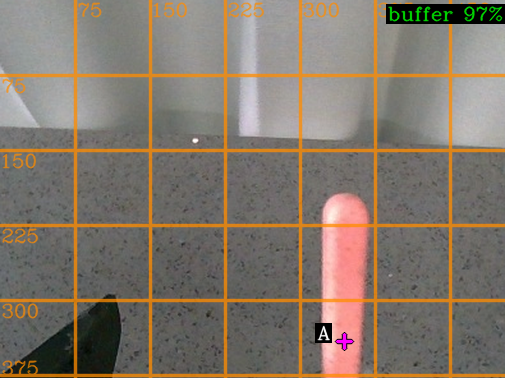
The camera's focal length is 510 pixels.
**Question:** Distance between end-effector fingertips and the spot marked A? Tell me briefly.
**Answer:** approx 1.1 cm

